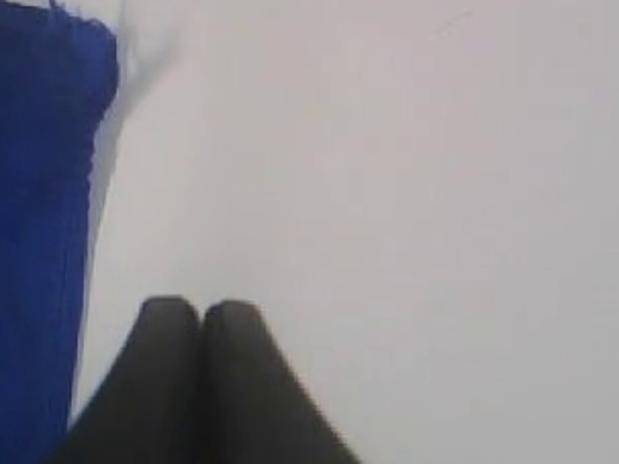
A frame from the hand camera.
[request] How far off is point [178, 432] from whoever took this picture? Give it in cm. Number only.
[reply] 8.9
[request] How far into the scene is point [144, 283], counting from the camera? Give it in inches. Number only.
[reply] 10.3
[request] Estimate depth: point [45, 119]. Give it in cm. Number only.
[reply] 26.5
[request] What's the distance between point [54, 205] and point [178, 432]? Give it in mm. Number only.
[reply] 187
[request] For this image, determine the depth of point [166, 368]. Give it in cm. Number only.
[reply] 9.8
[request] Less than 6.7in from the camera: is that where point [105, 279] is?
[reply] no
